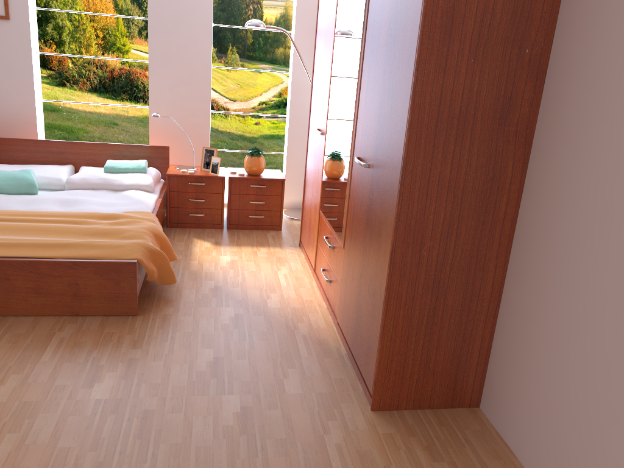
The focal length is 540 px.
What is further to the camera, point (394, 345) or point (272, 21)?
point (272, 21)

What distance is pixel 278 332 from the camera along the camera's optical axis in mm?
2718

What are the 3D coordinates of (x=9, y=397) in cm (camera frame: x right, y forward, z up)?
(-115, 206, -62)

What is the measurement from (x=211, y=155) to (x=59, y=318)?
1.91 m

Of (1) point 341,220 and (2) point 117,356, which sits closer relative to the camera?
(2) point 117,356

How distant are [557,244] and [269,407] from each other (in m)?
1.22

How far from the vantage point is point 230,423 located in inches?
79.1

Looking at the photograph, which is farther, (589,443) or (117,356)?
(117,356)

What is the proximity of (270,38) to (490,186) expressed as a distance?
199 inches

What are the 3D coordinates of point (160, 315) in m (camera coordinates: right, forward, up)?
(-0.78, 2.79, -0.42)

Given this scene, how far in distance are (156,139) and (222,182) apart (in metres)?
0.91

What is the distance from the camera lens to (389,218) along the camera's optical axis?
2.01 meters

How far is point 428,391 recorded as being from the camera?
7.11ft

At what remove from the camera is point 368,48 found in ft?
7.64

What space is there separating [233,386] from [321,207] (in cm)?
133

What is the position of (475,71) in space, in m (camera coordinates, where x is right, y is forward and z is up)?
(0.54, 1.80, 0.54)

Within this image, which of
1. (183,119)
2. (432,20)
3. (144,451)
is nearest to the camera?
(432,20)

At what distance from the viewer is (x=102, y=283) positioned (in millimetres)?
2683

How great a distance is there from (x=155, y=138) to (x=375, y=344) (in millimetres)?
3238

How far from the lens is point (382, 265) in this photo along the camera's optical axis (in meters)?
2.06

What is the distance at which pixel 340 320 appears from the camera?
107 inches

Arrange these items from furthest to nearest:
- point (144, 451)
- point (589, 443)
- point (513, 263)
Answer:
point (513, 263) > point (144, 451) > point (589, 443)

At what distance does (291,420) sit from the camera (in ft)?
6.76
